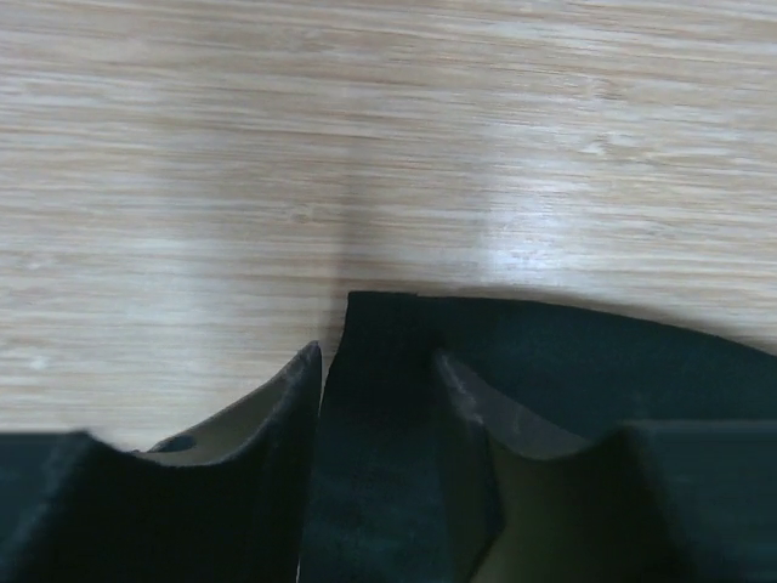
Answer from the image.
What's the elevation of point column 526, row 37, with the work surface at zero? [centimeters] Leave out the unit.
0.0
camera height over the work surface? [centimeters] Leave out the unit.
14.1
